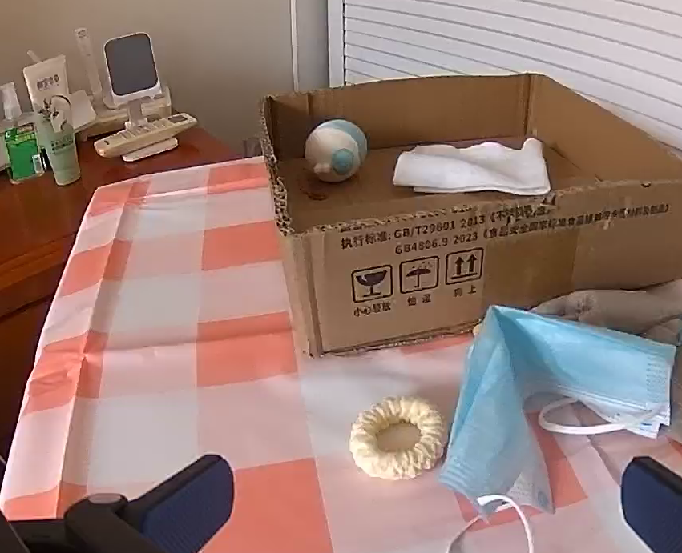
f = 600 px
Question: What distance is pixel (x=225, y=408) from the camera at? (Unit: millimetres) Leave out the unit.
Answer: 287

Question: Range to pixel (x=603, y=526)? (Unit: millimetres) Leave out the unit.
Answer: 210

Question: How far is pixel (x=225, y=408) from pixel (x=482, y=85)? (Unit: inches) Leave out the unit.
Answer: 14.1

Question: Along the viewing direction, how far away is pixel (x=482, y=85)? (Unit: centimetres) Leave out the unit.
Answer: 49.5

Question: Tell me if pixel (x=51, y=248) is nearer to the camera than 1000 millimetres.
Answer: yep

